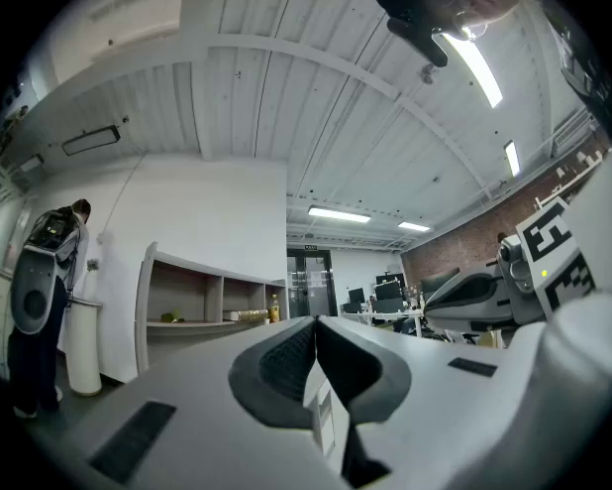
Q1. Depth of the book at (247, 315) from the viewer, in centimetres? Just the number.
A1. 67.2

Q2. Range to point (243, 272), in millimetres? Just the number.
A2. 1179

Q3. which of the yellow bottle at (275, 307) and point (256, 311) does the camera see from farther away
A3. yellow bottle at (275, 307)

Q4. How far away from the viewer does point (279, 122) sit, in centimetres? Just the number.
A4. 135.2

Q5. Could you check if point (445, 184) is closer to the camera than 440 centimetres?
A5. yes

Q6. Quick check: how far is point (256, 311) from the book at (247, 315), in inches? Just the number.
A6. 3.1

